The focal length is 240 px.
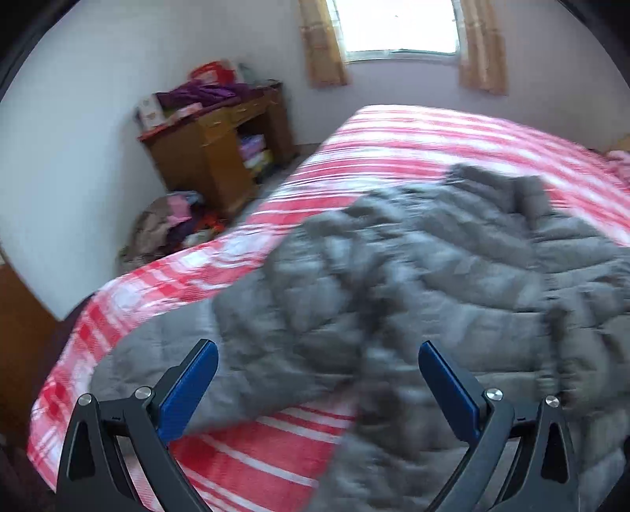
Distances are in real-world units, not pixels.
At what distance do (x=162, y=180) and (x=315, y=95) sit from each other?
1429mm

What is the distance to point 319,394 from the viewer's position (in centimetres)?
17.1

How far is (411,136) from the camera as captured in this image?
564 mm

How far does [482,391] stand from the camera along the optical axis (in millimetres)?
63

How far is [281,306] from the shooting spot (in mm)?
207

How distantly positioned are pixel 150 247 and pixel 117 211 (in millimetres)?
389

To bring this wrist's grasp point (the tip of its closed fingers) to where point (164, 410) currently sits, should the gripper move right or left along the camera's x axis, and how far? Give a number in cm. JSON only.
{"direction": "left", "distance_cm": 5.1}

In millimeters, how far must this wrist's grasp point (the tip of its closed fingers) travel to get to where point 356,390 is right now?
77

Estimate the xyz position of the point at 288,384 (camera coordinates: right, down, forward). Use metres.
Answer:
(-0.022, 0.087, 0.171)

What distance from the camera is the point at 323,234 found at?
252 millimetres

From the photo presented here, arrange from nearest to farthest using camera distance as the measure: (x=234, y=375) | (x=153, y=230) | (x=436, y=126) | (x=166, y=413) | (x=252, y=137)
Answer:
1. (x=166, y=413)
2. (x=234, y=375)
3. (x=436, y=126)
4. (x=153, y=230)
5. (x=252, y=137)

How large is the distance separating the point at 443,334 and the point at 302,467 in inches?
5.59

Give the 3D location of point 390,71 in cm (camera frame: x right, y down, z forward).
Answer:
(57.2, -156.8, 136.3)

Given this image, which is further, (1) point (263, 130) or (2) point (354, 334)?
(1) point (263, 130)

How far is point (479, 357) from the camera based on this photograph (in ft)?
0.45

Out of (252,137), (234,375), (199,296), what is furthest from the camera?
(252,137)

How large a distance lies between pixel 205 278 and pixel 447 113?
1.13 m

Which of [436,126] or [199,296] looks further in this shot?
[436,126]

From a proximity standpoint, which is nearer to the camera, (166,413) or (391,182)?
(166,413)

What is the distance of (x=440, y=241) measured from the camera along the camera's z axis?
21.7 centimetres

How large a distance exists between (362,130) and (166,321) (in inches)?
28.60

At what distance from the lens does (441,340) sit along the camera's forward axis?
0.15m

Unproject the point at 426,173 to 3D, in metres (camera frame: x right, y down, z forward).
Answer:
(0.200, -0.179, 0.388)

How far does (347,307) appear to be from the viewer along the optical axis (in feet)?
0.65

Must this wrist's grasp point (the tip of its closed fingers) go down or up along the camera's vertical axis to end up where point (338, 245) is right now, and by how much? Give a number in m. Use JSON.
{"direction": "up", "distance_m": 0.061}

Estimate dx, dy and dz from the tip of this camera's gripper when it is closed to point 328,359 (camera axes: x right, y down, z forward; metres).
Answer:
(0.009, 0.033, 0.047)

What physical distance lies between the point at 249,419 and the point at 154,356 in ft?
0.38
